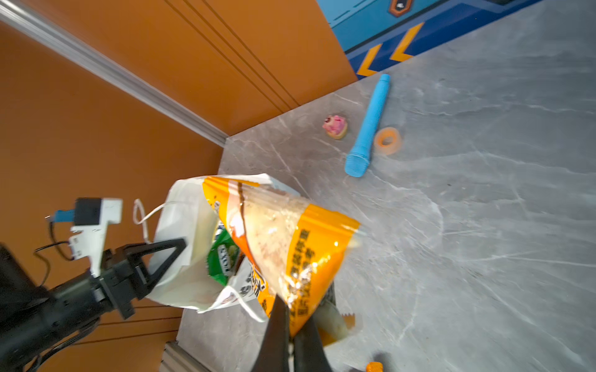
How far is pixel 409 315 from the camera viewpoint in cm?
32.7

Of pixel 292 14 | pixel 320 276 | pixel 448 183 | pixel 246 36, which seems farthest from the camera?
pixel 246 36

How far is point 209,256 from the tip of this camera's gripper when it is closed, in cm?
26.6

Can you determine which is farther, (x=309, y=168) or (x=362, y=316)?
(x=309, y=168)

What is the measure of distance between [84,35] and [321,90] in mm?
667

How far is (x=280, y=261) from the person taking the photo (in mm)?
76

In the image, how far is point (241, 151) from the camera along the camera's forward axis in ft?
2.642

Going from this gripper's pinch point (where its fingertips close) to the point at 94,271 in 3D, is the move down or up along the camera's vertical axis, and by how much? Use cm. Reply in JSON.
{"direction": "down", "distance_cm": 5.7}

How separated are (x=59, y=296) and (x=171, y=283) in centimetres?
12.1

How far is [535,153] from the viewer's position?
0.300 m

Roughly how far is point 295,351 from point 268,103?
0.720m

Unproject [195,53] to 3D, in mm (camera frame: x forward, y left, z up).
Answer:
(576, 262, 328)

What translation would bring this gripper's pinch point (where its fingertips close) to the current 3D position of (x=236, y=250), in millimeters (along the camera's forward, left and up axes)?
(217, 80, -48)

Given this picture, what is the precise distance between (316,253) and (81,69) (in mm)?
881

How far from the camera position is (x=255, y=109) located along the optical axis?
0.757 m

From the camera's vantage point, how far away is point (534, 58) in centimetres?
34.0

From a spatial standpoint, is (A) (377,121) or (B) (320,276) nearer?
(B) (320,276)

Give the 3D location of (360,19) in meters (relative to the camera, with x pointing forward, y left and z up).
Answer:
(0.444, -0.149, 0.320)

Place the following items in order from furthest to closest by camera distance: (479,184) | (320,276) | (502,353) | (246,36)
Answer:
(246,36)
(479,184)
(502,353)
(320,276)

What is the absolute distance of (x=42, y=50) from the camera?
1.814ft

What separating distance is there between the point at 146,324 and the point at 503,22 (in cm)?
113.1

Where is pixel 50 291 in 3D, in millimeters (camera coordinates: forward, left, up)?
(250, 287, -125)

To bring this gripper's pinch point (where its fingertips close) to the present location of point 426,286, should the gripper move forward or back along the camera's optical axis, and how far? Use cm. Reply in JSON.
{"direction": "forward", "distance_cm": 23.2}

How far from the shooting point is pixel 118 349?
1.983ft

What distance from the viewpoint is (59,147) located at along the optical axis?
0.559 meters

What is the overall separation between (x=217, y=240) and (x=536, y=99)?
52.8cm

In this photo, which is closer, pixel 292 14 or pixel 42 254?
pixel 292 14
